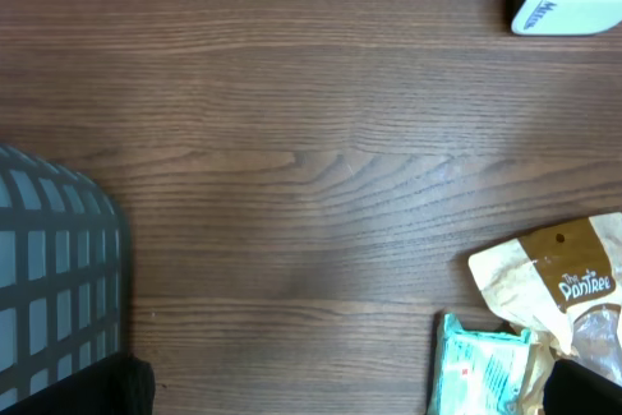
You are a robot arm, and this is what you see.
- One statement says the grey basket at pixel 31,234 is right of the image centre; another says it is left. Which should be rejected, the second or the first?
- The first
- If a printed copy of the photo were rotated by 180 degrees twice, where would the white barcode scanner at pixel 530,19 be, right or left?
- Right
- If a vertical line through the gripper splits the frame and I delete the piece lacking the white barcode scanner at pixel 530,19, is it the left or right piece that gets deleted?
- Left
